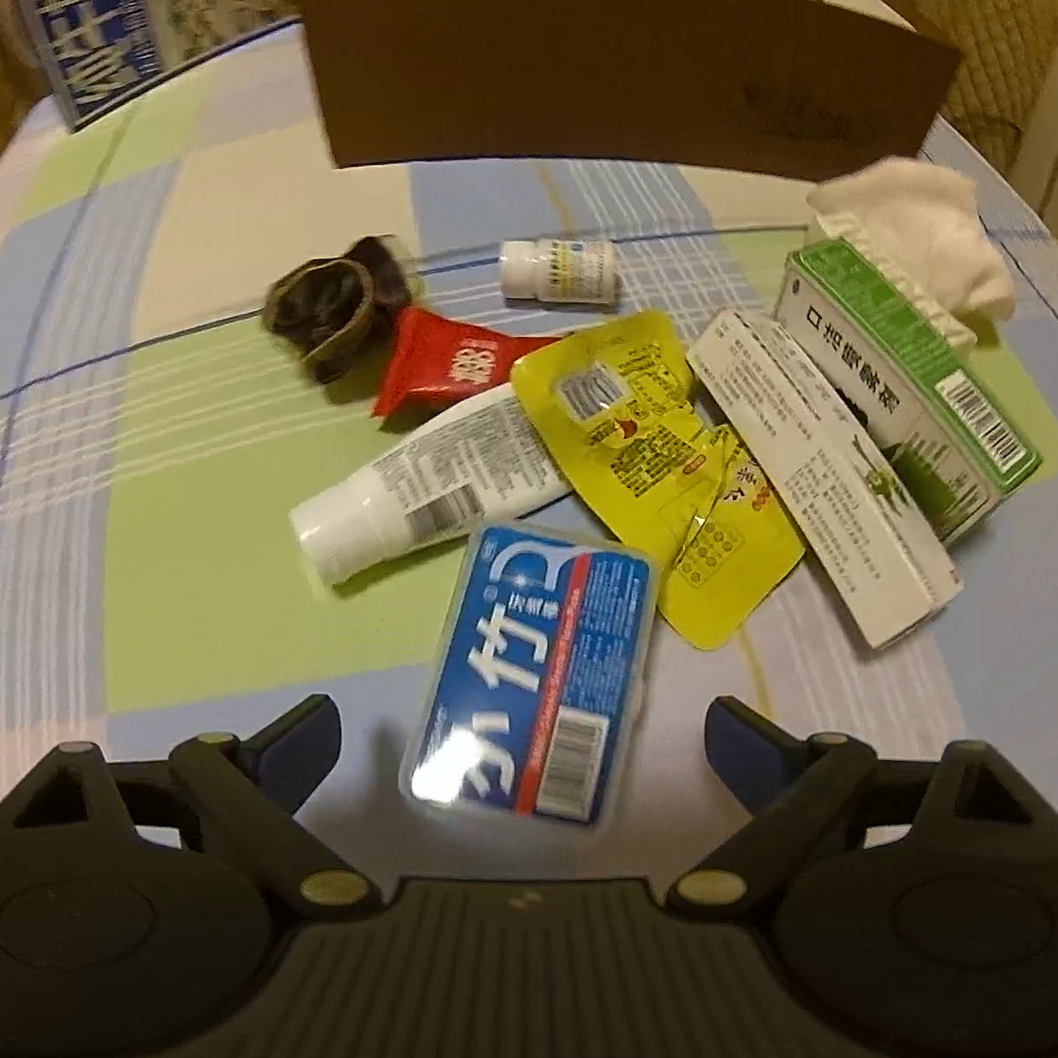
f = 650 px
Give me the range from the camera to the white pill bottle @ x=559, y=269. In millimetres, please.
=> Approximately 245 mm
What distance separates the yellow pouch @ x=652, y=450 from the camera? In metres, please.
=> Approximately 0.205 m
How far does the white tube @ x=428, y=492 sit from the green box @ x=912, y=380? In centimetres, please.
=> Approximately 16.3 cm
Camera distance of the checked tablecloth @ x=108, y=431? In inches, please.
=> Approximately 9.3 in
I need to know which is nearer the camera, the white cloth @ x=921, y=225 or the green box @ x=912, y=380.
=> The green box
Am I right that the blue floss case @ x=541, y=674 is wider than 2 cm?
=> Yes
